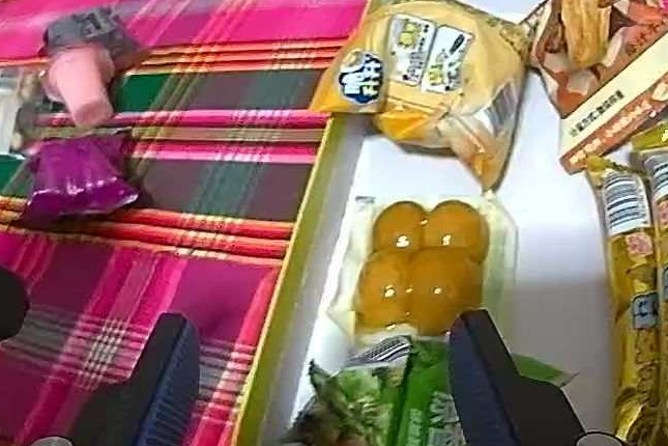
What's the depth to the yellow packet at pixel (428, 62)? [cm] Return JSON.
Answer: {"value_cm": 26.0}
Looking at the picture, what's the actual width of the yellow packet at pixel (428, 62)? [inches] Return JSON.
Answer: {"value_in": 3.0}
